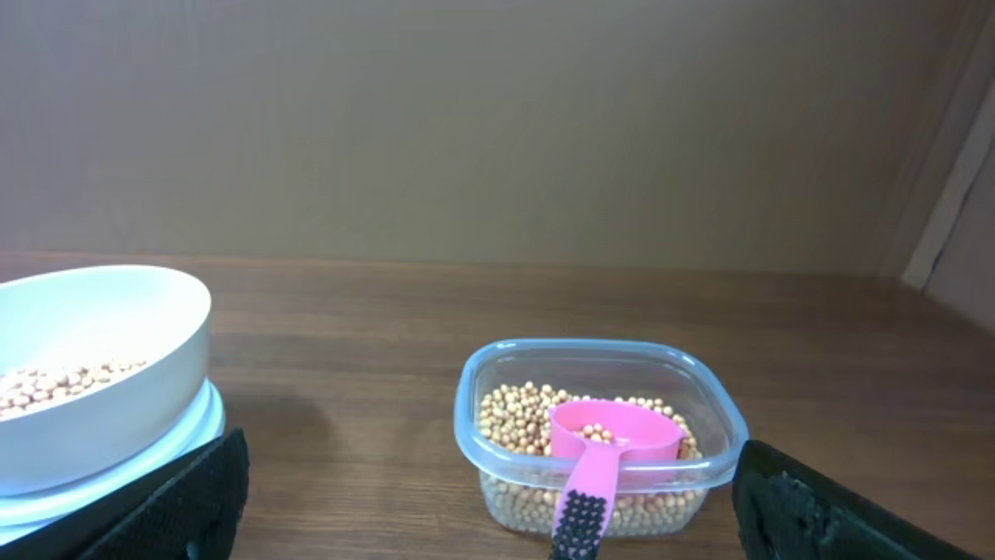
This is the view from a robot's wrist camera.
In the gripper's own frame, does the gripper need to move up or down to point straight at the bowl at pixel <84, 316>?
down
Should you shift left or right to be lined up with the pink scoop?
right
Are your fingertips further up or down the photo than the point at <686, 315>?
down
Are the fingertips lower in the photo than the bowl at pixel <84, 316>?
yes
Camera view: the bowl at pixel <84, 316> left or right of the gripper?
left
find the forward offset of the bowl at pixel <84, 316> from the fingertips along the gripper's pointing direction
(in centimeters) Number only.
23.1
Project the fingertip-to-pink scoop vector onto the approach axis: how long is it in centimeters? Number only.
12.4
